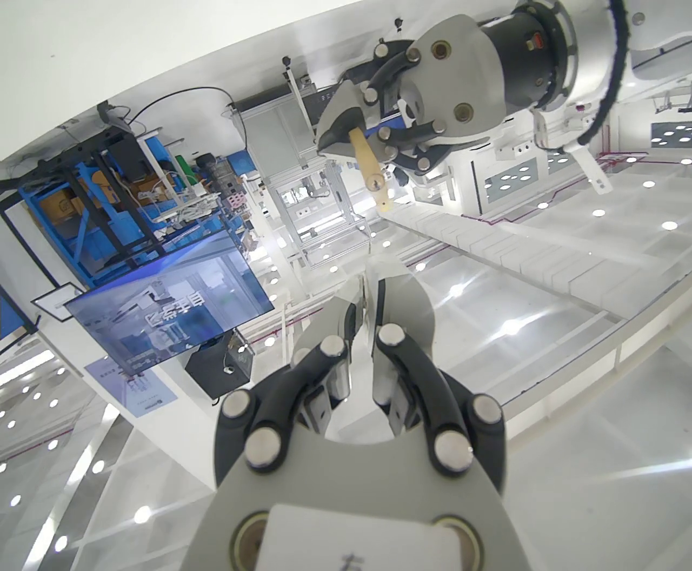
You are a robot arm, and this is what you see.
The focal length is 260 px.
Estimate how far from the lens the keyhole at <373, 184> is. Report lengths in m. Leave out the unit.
0.17

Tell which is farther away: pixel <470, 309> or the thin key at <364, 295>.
pixel <470, 309>

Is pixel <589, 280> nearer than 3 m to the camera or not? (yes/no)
No

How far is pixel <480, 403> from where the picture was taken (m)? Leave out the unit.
0.07

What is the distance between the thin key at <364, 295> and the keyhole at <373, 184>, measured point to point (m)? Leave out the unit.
0.09

